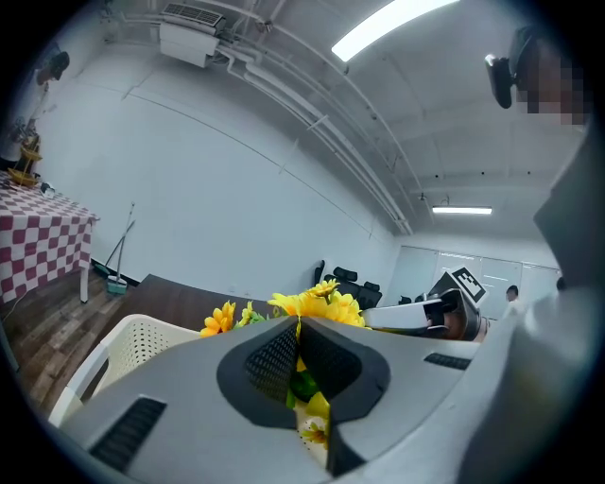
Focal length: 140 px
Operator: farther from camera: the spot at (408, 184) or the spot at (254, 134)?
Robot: The spot at (408, 184)
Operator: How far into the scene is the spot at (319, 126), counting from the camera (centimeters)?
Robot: 160 cm
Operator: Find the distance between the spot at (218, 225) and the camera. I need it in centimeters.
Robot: 153 cm
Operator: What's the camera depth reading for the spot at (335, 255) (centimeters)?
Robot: 255 cm
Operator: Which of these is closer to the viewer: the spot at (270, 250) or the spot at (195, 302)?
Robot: The spot at (195, 302)
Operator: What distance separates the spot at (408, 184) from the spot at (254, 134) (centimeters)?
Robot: 353 cm
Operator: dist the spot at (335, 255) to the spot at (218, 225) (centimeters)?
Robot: 193 cm
